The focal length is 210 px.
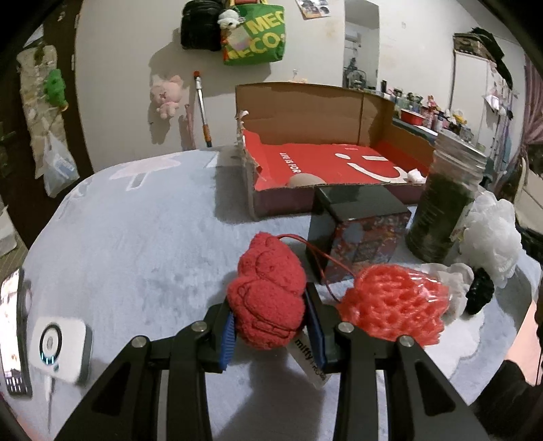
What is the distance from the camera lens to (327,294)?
0.506 ft

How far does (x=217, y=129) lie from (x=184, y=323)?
1.260 m

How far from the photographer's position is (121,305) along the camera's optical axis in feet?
0.443

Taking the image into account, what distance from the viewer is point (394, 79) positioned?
1035 millimetres

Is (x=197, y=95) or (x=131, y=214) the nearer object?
(x=131, y=214)

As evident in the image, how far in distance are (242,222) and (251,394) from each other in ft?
0.535

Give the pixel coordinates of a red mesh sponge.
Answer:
[392,305]

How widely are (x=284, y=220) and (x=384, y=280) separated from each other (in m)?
0.126

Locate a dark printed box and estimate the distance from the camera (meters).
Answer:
(360, 234), 0.131 meters

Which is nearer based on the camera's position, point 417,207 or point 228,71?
point 417,207

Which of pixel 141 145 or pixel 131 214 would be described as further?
pixel 141 145

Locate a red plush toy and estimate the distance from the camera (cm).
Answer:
(268, 295), 9.1 cm

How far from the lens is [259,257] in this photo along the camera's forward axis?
0.104m

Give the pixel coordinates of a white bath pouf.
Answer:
(490, 237)

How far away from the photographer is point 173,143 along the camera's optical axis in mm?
1114

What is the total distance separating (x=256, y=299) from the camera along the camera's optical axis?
0.089 meters

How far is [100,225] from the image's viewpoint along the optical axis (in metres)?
0.211

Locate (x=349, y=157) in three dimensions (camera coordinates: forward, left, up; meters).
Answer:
(0.382, -0.157, 0.158)

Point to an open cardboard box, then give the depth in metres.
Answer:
(305, 105), 0.371 metres

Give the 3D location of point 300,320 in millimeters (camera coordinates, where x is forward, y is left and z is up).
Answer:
(92, -14, -40)

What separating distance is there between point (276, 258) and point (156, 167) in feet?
1.179

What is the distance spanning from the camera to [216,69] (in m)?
0.871
